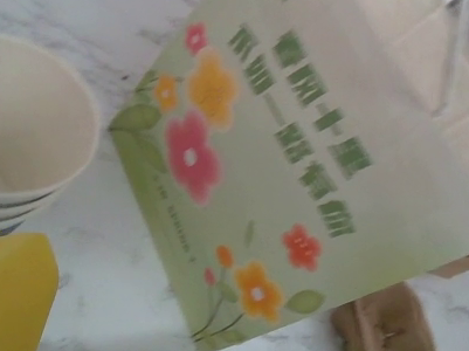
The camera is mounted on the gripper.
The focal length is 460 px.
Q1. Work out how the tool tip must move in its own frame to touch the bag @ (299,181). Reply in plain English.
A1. Measured from the fingertips in the gripper's frame, the bag @ (299,181) lies 7 millimetres to the right, 87 millimetres down and 141 millimetres forward.

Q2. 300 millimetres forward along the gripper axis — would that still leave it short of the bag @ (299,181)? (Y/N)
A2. N.

